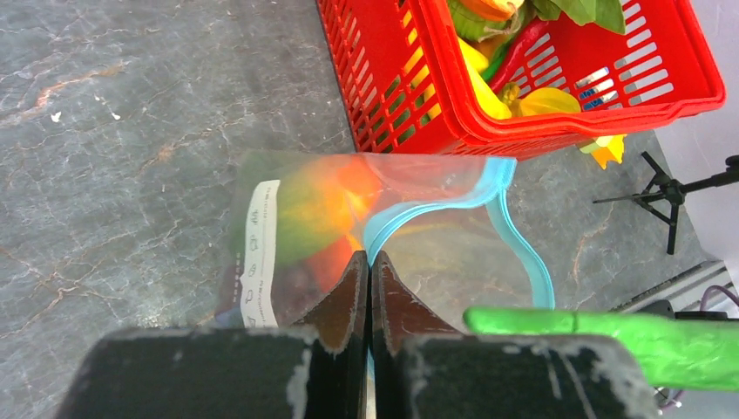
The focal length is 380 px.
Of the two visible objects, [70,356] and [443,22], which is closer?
[443,22]

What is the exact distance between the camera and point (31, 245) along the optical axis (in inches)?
12.70

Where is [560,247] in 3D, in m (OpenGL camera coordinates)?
(0.275, -0.055, -0.556)

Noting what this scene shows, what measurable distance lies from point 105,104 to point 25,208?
0.388 ft

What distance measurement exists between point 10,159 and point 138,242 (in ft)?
0.416

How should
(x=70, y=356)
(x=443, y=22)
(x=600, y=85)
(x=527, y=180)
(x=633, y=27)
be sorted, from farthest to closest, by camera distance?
(x=527, y=180) → (x=600, y=85) → (x=633, y=27) → (x=70, y=356) → (x=443, y=22)

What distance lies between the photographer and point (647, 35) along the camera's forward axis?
0.395 m

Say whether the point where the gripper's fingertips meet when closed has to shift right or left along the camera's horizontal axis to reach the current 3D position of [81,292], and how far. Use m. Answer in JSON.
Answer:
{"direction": "left", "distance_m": 0.257}

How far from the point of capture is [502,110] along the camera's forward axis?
1.343 feet

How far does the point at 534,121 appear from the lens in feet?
0.796

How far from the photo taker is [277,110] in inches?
17.24

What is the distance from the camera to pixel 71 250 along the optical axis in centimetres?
33.2

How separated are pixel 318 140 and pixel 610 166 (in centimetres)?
51.4

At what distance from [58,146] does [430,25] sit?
0.352m

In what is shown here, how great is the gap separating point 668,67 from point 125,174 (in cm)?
55.5

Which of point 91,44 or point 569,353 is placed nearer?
point 569,353

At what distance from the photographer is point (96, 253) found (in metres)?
0.339

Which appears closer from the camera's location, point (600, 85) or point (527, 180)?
point (600, 85)

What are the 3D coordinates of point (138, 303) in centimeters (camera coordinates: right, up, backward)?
(-21.7, -8.5, -34.2)

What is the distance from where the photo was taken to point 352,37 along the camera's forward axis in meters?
0.393

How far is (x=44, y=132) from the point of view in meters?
0.345

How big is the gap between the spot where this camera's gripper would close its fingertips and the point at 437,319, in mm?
71

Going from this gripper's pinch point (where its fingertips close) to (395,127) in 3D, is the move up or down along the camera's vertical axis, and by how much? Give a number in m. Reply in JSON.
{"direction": "up", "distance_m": 0.095}

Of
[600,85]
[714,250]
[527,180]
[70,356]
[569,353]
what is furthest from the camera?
[714,250]

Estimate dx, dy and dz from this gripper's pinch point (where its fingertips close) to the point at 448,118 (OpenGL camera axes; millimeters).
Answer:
(49, 78, -94)

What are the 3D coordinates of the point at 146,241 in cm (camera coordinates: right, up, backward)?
(-21.8, -2.9, -35.6)

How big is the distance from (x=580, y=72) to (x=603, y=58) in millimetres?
28
